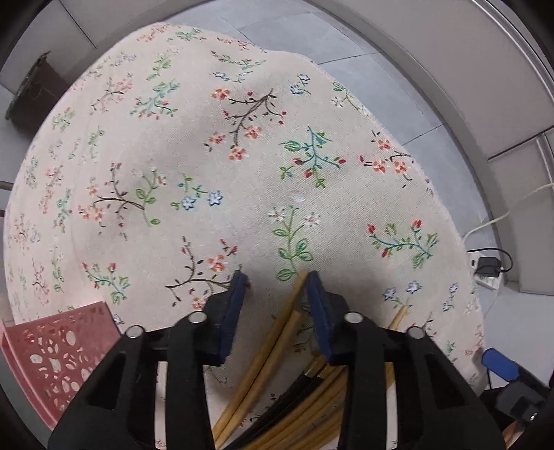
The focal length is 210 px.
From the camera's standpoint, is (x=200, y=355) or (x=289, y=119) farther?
(x=289, y=119)

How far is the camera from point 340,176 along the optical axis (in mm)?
128

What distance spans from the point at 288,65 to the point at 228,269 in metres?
0.161

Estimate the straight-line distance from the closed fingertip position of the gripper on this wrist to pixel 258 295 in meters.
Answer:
0.016

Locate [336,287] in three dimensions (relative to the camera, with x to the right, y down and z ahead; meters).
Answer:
(0.036, 0.037, 0.122)

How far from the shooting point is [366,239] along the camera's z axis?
12.3 cm

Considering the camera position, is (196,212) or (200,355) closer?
(200,355)

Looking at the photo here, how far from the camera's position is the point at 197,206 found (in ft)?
0.416

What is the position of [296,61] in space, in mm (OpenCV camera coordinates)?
(17, -138, 140)

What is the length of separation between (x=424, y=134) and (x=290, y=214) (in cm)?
52.6

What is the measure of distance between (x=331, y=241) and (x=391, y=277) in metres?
0.048

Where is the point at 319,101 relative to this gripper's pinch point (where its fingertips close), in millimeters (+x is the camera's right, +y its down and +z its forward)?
(31, -126, 4)

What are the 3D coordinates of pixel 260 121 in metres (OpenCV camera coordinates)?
(-0.011, -0.070, 0.131)

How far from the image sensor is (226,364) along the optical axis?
116mm

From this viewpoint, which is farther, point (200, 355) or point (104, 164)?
point (104, 164)

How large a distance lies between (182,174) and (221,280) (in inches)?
2.82

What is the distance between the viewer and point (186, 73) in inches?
5.08

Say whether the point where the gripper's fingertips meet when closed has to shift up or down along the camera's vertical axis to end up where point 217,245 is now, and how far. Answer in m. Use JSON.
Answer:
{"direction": "up", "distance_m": 0.023}

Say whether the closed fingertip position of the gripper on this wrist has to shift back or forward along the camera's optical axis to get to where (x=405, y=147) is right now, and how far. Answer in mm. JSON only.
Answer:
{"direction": "forward", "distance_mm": 282}

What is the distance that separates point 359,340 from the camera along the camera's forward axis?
0.210 ft

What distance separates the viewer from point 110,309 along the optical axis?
12.1 cm

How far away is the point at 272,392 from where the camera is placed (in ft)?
0.375

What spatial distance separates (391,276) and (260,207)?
0.094 m

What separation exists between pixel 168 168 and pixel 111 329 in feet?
0.430

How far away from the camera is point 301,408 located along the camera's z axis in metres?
0.110
